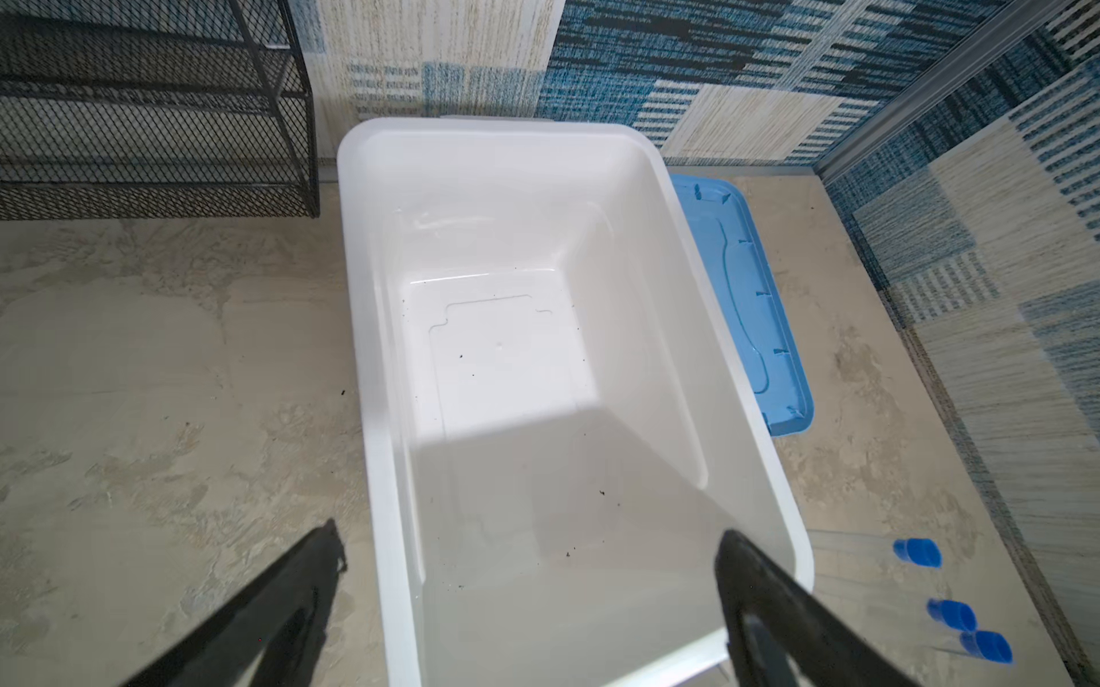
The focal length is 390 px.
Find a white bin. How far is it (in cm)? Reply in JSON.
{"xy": [570, 454], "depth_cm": 38.2}
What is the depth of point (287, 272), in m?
0.375
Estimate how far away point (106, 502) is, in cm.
28.6
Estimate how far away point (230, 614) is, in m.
0.065
